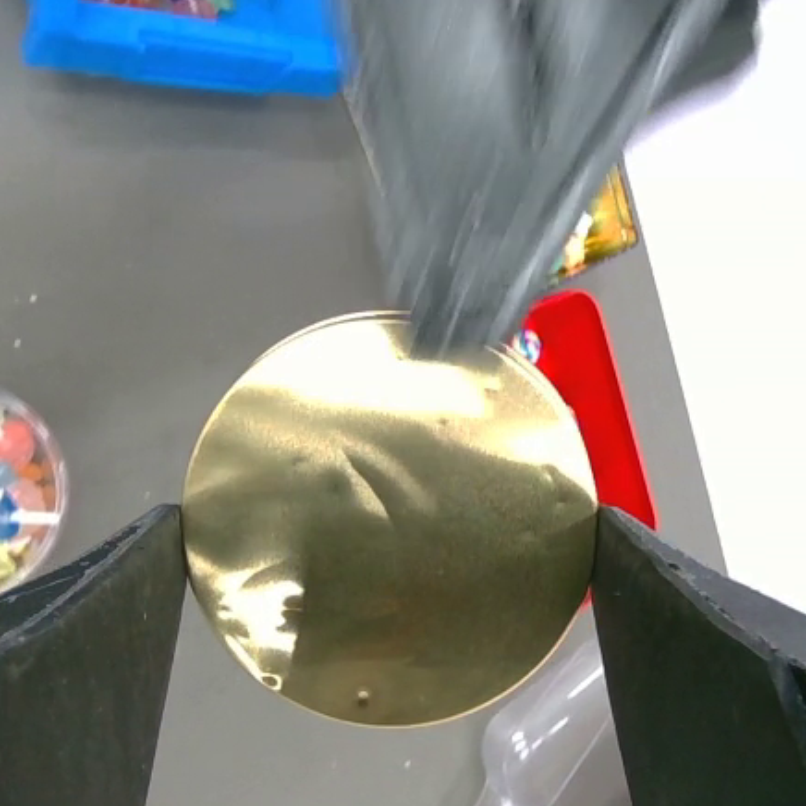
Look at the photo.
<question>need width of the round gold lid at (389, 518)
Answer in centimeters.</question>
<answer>8.1</answer>
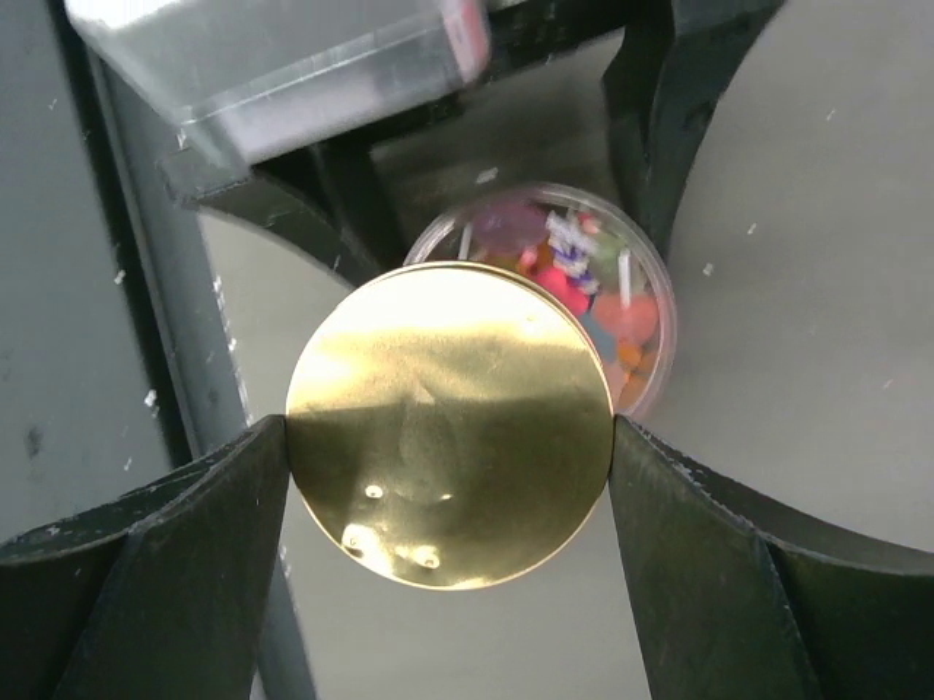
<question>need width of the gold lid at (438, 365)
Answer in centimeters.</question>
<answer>8.0</answer>
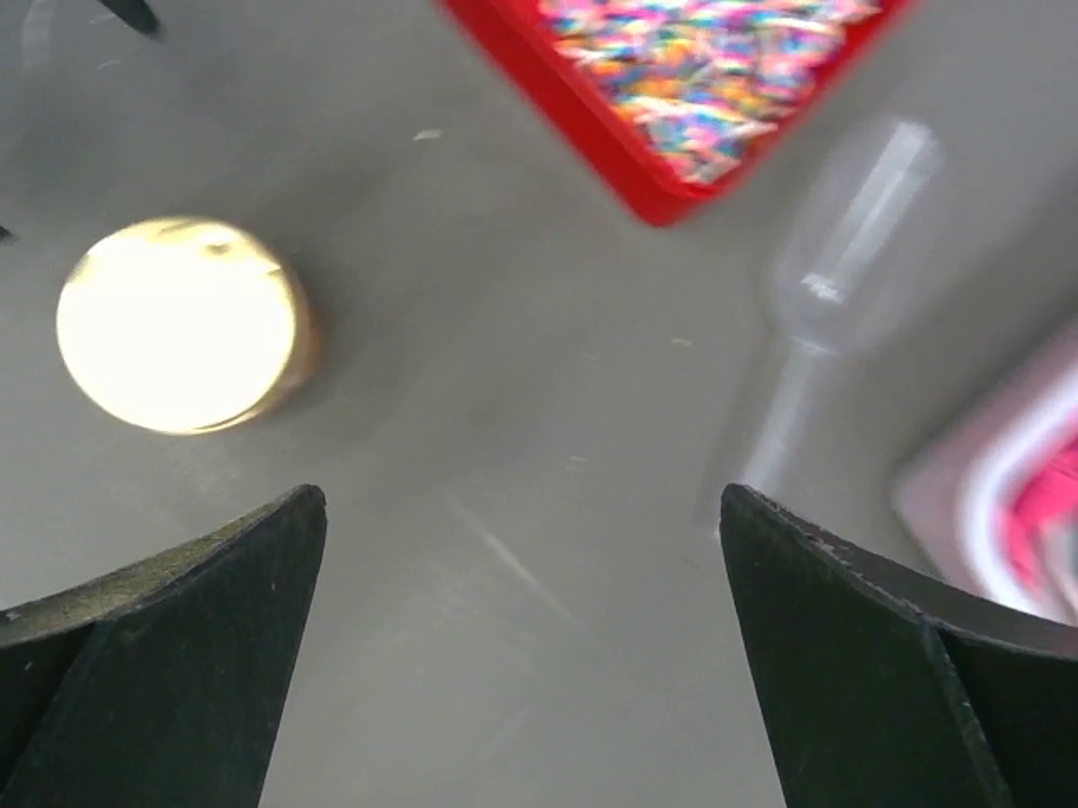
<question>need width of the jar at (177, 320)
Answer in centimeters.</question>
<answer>8.9</answer>
